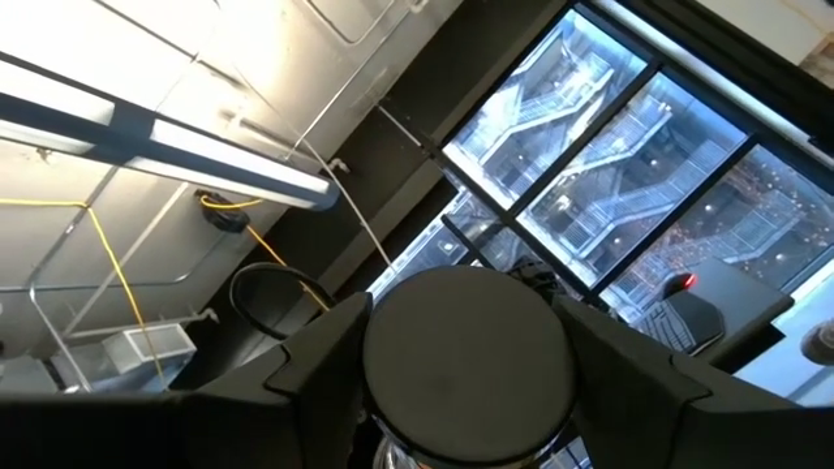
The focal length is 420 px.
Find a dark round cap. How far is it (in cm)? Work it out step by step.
Pixel: (467, 357)
Edge pixels: (364, 366), (572, 366)
Size in the image = 572 - 364 = 208 px
Real size ≈ 4.3 cm
Distance = focal length * real size / size in the image = 420 * 4.3 / 208 = 8.7 cm
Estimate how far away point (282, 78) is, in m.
2.17
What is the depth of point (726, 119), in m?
2.87
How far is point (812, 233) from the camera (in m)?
2.73
